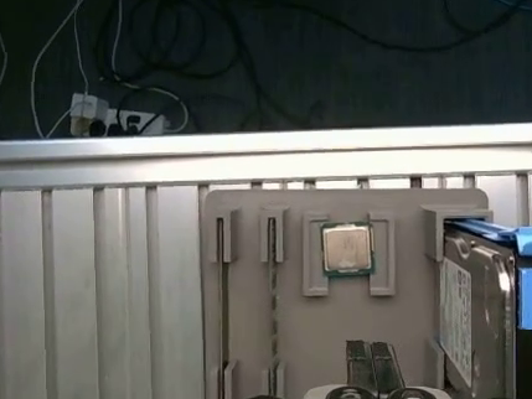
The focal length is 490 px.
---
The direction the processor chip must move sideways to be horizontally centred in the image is left.
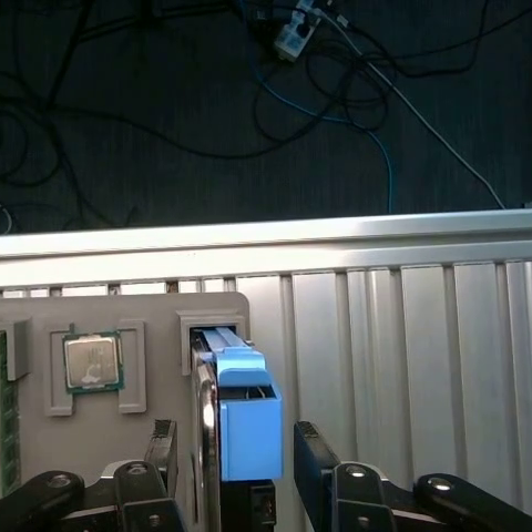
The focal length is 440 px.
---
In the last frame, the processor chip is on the left.
